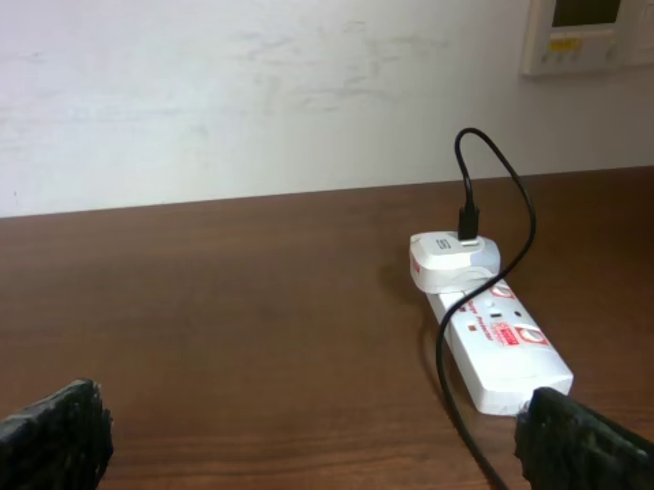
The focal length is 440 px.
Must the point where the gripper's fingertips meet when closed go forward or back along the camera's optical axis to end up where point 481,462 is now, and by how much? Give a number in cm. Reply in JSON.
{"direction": "forward", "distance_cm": 16.6}

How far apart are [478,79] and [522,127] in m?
0.095

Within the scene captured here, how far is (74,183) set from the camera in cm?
58.8

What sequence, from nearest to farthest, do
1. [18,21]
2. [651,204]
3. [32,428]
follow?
[32,428], [18,21], [651,204]

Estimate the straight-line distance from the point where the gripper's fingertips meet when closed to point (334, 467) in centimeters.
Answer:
19.4

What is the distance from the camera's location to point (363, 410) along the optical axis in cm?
29.7

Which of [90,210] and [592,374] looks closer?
[592,374]

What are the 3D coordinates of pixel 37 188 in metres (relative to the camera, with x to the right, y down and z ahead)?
(-0.393, -0.077, 0.587)

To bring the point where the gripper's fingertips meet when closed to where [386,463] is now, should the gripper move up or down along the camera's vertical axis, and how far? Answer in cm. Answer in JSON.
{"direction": "down", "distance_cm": 9.6}

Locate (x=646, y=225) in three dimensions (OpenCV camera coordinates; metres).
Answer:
(0.360, -0.022, 0.501)

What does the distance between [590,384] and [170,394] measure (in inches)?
11.64

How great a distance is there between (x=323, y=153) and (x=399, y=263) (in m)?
0.218

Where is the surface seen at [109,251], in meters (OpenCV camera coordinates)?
(-0.251, 0.007, 0.504)

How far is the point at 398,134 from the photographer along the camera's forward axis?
59.2 centimetres

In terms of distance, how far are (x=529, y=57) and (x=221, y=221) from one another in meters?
0.432

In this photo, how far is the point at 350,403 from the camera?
0.302 m

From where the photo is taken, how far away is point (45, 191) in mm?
590

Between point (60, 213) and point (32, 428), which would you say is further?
point (60, 213)

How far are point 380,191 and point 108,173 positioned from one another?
0.370 m

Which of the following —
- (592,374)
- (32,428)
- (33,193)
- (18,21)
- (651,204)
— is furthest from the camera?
(33,193)

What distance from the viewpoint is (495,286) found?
0.364m

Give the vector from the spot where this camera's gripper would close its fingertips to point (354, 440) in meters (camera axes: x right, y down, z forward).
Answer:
(0.020, 0.088, 0.183)

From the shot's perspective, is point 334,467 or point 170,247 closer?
point 334,467

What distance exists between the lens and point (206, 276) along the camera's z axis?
0.448 m

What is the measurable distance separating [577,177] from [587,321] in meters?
0.334

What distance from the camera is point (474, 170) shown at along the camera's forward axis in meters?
0.630

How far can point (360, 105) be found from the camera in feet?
1.867
